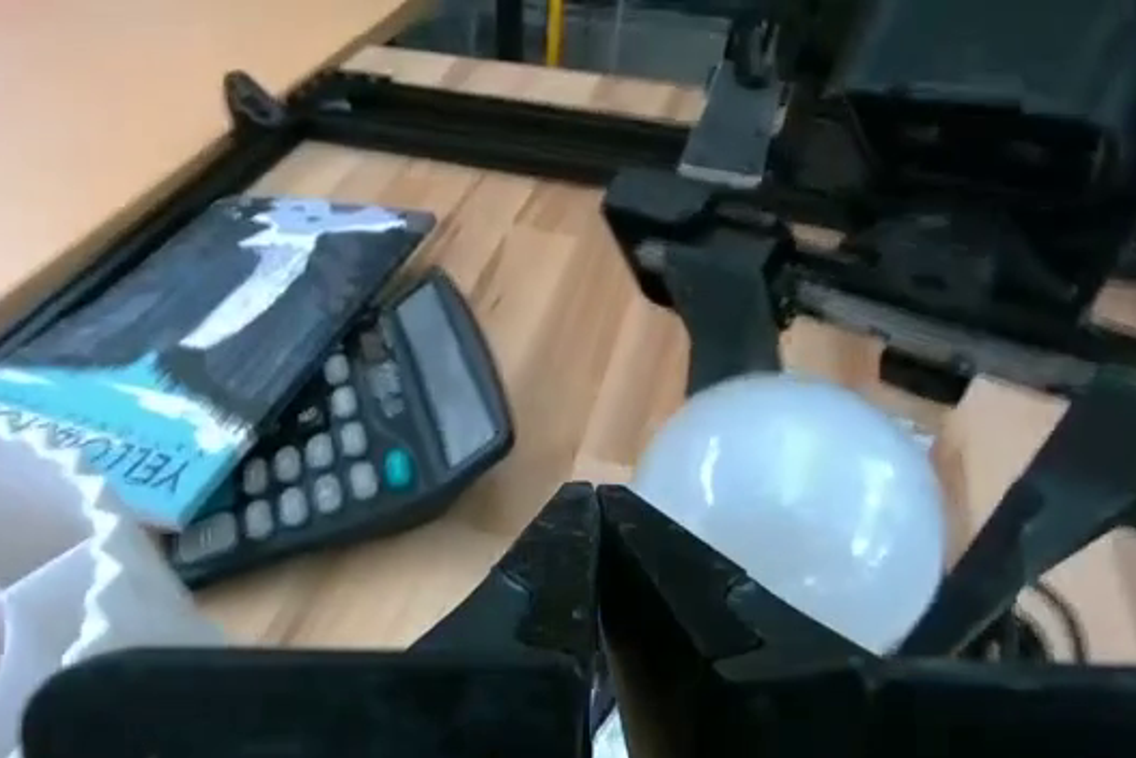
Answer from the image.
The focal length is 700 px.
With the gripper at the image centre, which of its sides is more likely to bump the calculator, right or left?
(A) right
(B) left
B
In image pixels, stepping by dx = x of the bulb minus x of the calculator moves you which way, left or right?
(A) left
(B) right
B
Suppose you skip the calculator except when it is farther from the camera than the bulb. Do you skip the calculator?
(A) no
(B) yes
A
